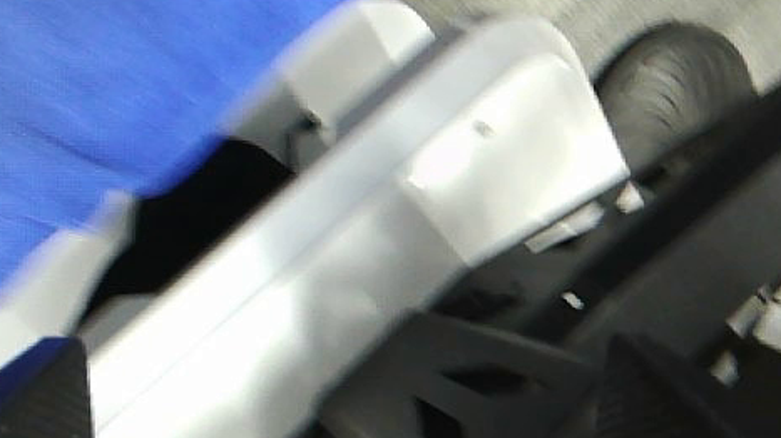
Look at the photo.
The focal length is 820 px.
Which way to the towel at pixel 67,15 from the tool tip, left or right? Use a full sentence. With respect to the fingers, the towel at pixel 67,15 is located on the left.
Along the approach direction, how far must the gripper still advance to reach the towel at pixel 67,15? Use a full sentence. The forward offset of the towel at pixel 67,15 from the gripper's fingertips along the gripper's axis is 10.5 centimetres.
